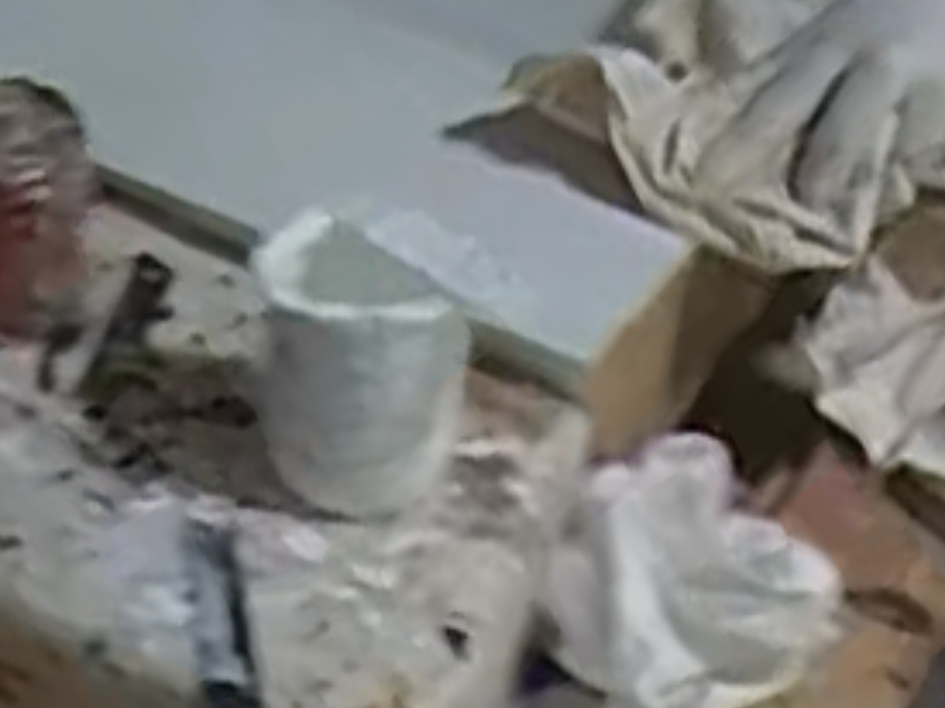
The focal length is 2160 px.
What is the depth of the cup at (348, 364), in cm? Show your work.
Edge pixels: (350, 222), (350, 518)
True size ≈ 9.4 cm
Size in pixels = 518 − 222 = 296 px
Depth = focal length × true size ÷ size in pixels = 2160 × 9.4 ÷ 296 = 68.6 cm
